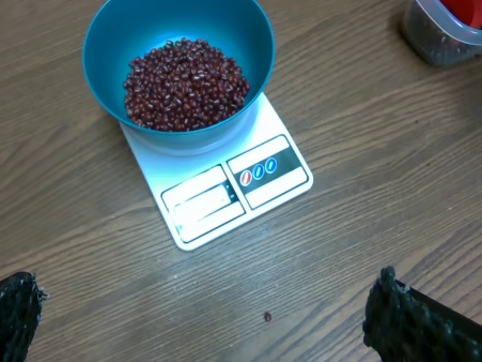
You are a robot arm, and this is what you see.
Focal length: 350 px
Input: Which way is the bowl at (166, 9) from the gripper, left or right? Tell me briefly.
Output: Confirmed: left.
Input: find the forward offset of the scale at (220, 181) from the fingertips along the gripper's axis
Tell me briefly.
Output: 9.3 inches.
Input: In the photo, does the scale appear to the left of the hand?
Output: No
Input: How far does the TCP still need to travel forward to reach the level of the bowl at (166, 9)? Tell me briefly.
Output: About 12.5 inches along the axis.
Input: Looking at this wrist-camera photo, should the end effector go up or down to be pointed right at the bowl at (166, 9)? Answer in a sentence.
Output: Move up in the image.
